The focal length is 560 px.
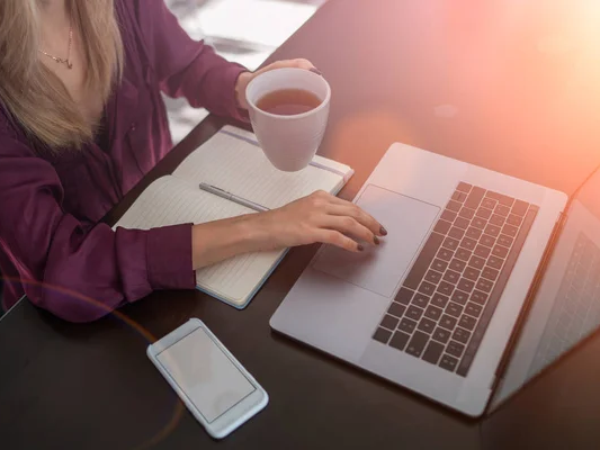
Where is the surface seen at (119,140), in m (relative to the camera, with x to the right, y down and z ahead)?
(-0.32, -0.15, 0.98)

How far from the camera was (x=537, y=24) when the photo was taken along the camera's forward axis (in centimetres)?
105

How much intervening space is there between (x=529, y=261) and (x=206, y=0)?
2262 millimetres

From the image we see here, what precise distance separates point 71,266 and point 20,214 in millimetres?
96

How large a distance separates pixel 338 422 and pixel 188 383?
0.55 ft

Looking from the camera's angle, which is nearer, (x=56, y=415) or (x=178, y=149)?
(x=56, y=415)

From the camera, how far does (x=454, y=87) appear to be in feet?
3.13

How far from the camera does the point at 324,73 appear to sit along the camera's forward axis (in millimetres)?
1002

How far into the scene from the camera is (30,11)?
0.73m

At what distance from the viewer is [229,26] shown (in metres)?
2.40

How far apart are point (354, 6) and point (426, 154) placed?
1.55ft

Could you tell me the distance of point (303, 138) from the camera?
736 mm

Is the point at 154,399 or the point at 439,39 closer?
the point at 154,399

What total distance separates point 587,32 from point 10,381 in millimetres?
1082

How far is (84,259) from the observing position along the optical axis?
27.4 inches

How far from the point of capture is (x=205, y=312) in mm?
677

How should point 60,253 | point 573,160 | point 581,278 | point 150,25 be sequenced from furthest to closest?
point 150,25 > point 573,160 > point 60,253 > point 581,278

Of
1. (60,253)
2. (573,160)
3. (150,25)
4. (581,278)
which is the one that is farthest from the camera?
(150,25)

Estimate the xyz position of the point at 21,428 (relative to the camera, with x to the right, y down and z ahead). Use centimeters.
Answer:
(-30, 22, 60)

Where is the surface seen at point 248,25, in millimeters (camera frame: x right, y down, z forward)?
(-222, -855, 2388)

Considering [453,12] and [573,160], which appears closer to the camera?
[573,160]

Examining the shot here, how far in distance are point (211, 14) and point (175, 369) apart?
2174mm

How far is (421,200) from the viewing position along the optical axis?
773 mm
